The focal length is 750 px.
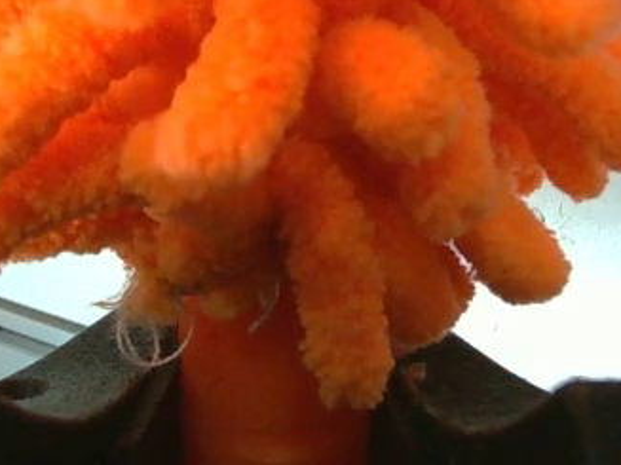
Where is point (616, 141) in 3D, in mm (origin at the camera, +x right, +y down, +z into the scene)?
(32, -10, 80)

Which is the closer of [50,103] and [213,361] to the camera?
[50,103]

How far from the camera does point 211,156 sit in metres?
0.062

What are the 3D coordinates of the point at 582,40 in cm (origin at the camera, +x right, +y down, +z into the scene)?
(2.6, -1.8, 7.0)

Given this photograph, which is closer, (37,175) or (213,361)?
(37,175)

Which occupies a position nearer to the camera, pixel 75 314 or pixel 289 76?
pixel 289 76

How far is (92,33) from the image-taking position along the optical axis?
63mm

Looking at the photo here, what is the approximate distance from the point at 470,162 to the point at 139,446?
1.58 inches

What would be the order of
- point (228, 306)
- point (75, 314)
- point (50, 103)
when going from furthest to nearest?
point (75, 314) > point (228, 306) > point (50, 103)

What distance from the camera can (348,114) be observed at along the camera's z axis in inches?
2.72

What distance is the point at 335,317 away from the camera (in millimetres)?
75

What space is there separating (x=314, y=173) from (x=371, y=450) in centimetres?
3.8

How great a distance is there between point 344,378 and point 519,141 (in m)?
0.034

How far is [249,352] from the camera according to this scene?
0.289 ft

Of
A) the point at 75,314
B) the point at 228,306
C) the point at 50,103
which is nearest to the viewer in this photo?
the point at 50,103

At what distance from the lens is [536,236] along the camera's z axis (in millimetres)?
82

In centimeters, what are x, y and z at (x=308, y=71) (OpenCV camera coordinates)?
(0.0, -1.5, 6.8)

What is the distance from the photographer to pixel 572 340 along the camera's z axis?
28.1cm

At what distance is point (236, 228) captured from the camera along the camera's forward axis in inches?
2.95

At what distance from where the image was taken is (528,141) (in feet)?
0.285

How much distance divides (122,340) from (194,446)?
16 mm

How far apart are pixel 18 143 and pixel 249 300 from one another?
0.031 metres
